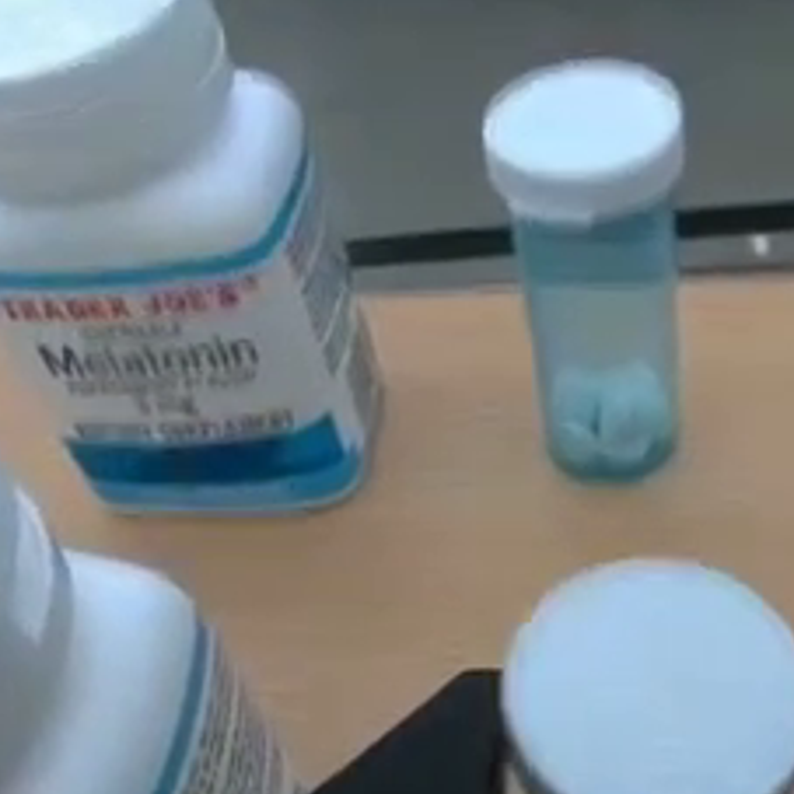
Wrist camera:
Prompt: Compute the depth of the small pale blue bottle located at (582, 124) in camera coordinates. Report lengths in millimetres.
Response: 147 millimetres

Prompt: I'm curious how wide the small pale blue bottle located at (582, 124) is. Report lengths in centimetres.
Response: 2.2 centimetres

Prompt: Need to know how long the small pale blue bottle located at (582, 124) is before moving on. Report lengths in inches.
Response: 2.5 inches

